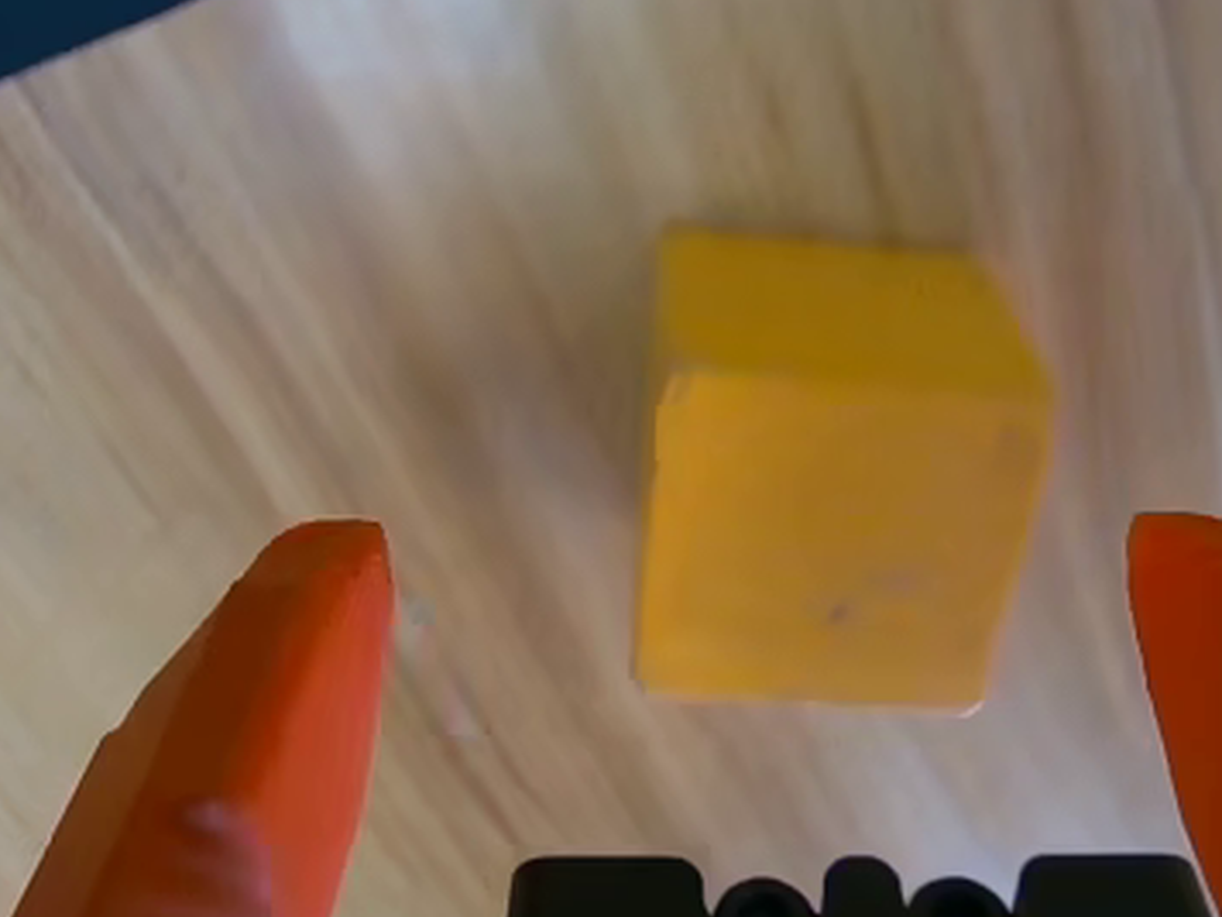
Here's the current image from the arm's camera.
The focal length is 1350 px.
### For my lab report, what is the width of the yellow cube at (x=852, y=393) (cm)? Leave out the unit.
3.9

### Estimate the distance from the camera to the yellow cube at (x=852, y=393). I need it in cm. Leave out the unit.
13.1

